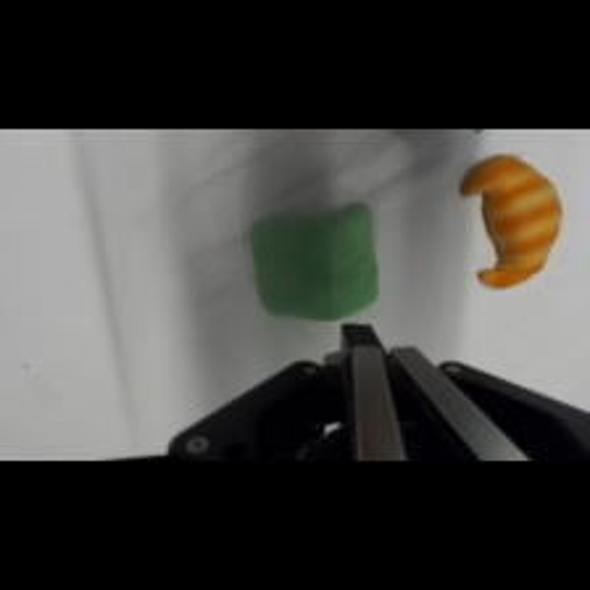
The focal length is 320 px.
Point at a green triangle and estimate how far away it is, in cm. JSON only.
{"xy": [317, 264], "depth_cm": 23.4}
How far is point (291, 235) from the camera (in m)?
0.236
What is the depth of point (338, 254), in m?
0.235
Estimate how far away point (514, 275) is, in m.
0.278
